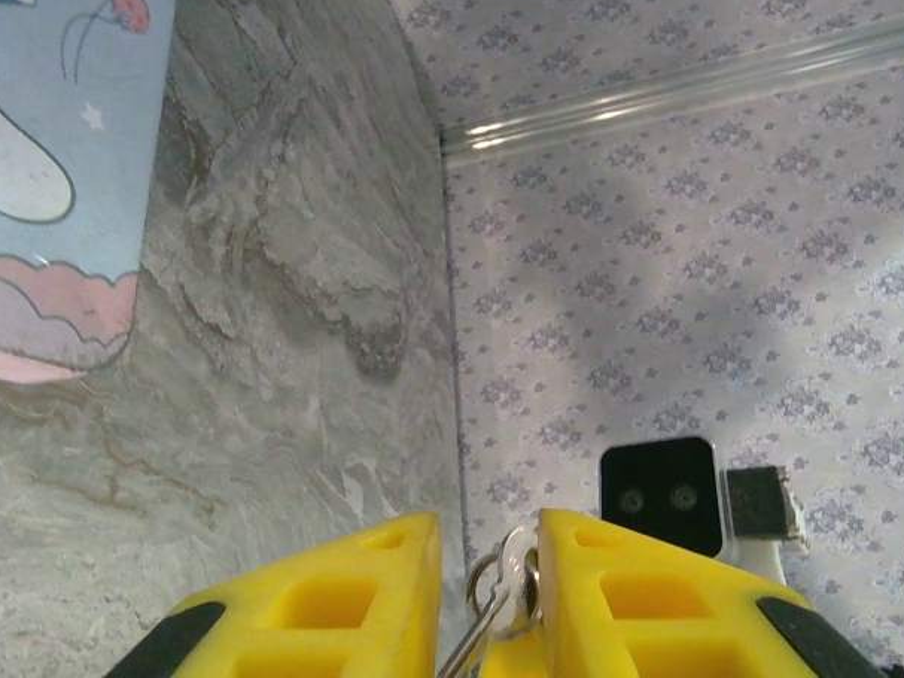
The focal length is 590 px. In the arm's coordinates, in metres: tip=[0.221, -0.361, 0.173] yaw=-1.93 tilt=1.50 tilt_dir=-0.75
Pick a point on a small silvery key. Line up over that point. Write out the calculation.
Small silvery key: pixel (513, 578)
Spot straight below the gripper: left of the image
Error right in the image ≈ 0.015 m
Error up in the image ≈ -0.002 m
Image right, in the arm's axes = (cos(yaw), sin(yaw)) = (cos(-1.93), sin(-1.93)) = (-0.352, -0.936)
Image up, in the arm's axes = (-sin(yaw), cos(yaw)) = (0.936, -0.352)
Move = error right × image right + error up × image up = 0.015 × (-0.352, -0.936) + (-0.002) × (0.936, -0.352) = (-0.007, -0.013) m
New position = tip + move = (0.221, -0.361) + (-0.007, -0.013) = (0.214, -0.374) m
Length of the move = √((-0.007)² + (-0.013)²) = 0.015 m
Lined up to begin with (within 0.02 m)? 0.015 < 0.02, so yes
